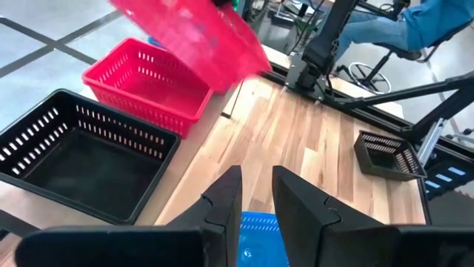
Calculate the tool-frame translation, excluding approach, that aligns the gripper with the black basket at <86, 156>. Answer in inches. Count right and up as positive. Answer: (-7.8, -2.7)
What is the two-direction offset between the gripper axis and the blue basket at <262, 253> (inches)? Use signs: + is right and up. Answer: (1.2, -11.4)
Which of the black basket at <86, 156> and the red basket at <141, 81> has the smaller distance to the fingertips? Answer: black basket
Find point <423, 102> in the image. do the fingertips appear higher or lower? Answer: lower
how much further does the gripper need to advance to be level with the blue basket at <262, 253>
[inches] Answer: 9.2
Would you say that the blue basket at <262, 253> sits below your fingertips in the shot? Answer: yes
